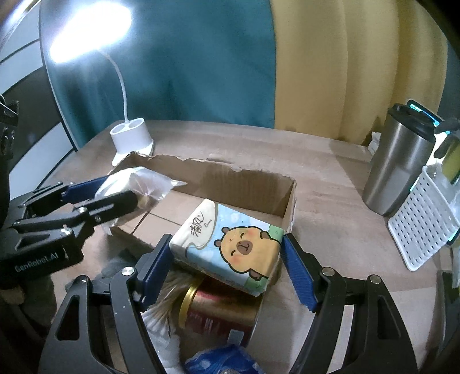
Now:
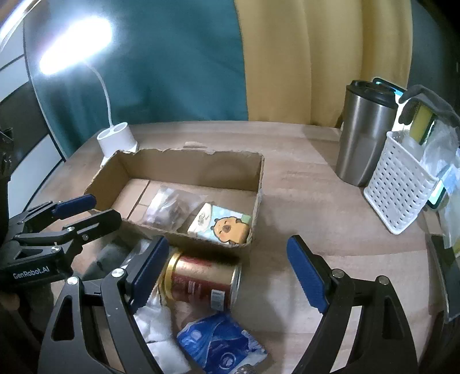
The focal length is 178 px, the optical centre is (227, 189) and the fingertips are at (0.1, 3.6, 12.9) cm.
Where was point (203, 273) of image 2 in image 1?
[222, 312]
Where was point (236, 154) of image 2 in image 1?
[265, 175]
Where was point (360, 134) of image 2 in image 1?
[395, 163]
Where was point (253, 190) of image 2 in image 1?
[279, 215]
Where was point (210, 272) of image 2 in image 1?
[230, 311]
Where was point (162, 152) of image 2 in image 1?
[181, 161]
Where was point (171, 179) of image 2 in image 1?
[189, 191]
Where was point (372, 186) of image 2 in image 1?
[398, 219]
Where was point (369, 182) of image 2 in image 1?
[395, 214]
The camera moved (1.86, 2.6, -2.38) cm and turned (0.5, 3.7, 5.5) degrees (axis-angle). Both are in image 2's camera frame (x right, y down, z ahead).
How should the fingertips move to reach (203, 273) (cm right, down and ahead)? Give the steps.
Match in image 1: (222, 312)
Lens distortion: too large to triangulate
Estimated depth ≈ 13.8 cm
Right of the camera ≈ -2.1 cm
Down from the camera ≈ 7.2 cm
From the fingertips = (right, down, depth) - fingertips = (-2.1, 7.2, 13.8) - (0.1, 3.6, 12.9) = (-2.2, 3.6, 0.9) cm
Between the fingers? no
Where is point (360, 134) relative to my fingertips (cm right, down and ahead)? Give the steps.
Match in image 1: (395, 163)
Lens distortion: too large to triangulate
Estimated depth ≈ 18.9 cm
Right of the camera ≈ 18.7 cm
Down from the camera ≈ -7.8 cm
From the fingertips = (right, down, depth) - fingertips = (18.7, -7.8, 18.9) - (0.1, 3.6, 12.9) = (18.6, -11.4, 6.0) cm
Between the fingers? no
